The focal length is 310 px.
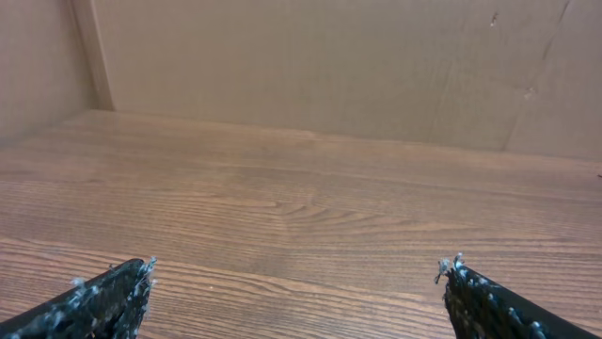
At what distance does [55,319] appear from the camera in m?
0.061

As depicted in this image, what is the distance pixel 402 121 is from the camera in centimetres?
58.7

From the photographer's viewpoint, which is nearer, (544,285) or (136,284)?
(136,284)

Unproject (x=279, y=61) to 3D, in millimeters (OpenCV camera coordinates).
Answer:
(-41, -200, 566)

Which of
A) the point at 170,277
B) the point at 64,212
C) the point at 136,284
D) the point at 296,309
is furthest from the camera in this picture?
the point at 64,212

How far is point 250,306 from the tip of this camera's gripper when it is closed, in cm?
20.4

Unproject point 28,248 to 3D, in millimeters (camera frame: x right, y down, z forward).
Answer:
(-288, 82, 319)

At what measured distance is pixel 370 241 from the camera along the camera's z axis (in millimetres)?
352

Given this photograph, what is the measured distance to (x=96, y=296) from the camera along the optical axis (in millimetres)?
71

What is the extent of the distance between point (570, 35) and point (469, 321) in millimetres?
608

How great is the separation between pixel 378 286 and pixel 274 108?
416 mm

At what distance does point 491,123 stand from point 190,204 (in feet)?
1.779

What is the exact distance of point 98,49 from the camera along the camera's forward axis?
611 mm

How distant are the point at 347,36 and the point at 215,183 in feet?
1.096

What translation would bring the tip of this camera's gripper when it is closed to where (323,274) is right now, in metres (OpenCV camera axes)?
(0.022, 0.072, 0.213)

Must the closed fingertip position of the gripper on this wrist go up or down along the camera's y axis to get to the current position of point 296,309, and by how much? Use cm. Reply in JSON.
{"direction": "down", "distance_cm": 9.1}

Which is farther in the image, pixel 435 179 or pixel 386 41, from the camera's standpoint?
pixel 386 41

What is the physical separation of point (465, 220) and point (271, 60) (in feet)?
1.369

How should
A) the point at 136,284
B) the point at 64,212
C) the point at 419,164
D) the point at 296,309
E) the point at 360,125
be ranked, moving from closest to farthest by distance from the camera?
the point at 136,284, the point at 296,309, the point at 64,212, the point at 419,164, the point at 360,125

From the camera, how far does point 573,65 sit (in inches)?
19.78

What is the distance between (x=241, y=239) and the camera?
346 millimetres

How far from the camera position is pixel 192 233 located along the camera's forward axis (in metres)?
0.352

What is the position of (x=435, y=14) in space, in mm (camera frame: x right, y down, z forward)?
(216, -252, 493)

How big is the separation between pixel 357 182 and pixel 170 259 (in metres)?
0.275

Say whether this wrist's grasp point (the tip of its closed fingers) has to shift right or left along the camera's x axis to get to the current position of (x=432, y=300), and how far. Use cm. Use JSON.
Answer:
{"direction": "right", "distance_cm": 12.4}

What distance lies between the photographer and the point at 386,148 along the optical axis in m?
0.569

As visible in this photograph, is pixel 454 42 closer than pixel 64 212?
No
